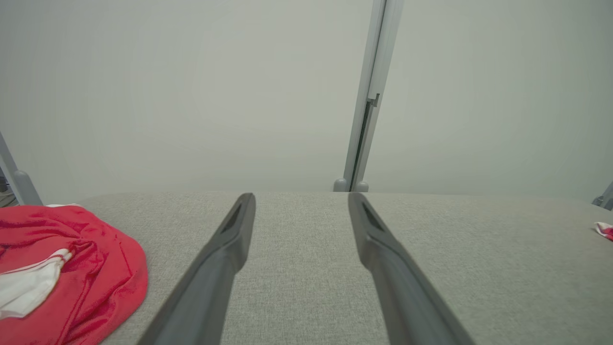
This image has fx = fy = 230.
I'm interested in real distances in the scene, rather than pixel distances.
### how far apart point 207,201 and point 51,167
66.1 cm

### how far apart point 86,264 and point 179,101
50.7 cm

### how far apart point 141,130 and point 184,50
24.7 cm

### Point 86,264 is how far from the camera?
20.9 cm

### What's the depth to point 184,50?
55.2 cm

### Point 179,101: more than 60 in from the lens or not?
no

